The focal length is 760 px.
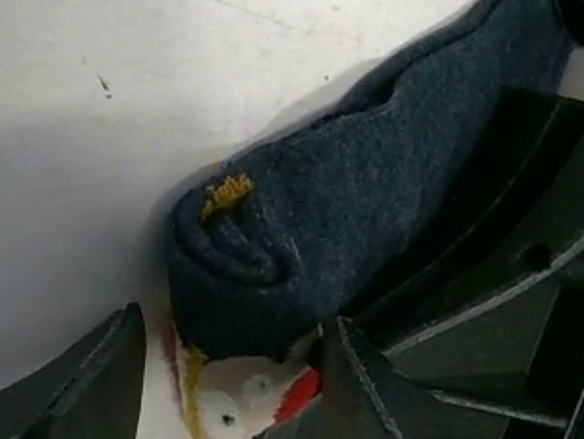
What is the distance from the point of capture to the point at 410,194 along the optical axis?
0.196 metres

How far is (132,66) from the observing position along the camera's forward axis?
0.134 meters

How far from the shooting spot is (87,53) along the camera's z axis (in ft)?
0.414

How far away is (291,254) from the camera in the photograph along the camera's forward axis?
161mm

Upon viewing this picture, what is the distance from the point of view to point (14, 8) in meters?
0.114

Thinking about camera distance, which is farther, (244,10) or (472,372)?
(472,372)

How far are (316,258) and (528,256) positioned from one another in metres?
0.052

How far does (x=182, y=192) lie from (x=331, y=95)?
45 mm

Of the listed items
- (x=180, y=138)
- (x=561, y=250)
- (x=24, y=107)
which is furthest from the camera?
(x=561, y=250)

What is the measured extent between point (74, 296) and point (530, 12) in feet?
0.492

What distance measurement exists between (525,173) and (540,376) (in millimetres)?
53

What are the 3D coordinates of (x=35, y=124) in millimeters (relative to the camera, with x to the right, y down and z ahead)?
(-42, -16, 123)

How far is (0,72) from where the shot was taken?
0.380ft

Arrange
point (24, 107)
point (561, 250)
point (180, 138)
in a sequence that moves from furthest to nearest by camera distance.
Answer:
point (561, 250)
point (180, 138)
point (24, 107)

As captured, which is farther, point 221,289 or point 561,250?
point 561,250

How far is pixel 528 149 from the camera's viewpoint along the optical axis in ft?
0.661

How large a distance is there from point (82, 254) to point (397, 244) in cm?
9.0

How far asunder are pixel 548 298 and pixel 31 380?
13.4 centimetres

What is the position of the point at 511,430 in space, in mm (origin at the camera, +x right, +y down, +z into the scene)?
(57, 55, 197)

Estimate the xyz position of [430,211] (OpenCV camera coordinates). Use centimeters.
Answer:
(3.7, -0.2, 20.6)

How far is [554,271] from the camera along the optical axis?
0.582 feet

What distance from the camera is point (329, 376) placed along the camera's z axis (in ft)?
0.444
